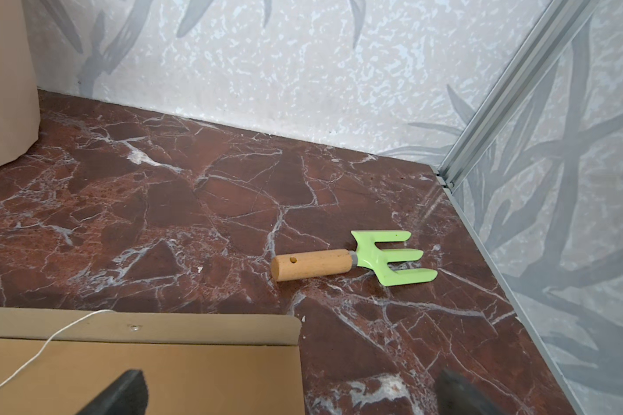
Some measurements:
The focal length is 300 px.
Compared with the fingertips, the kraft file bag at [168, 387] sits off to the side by 8.3 cm to the left.
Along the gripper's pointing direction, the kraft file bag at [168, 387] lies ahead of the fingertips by 6.9 cm.
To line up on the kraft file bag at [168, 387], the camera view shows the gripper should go down.
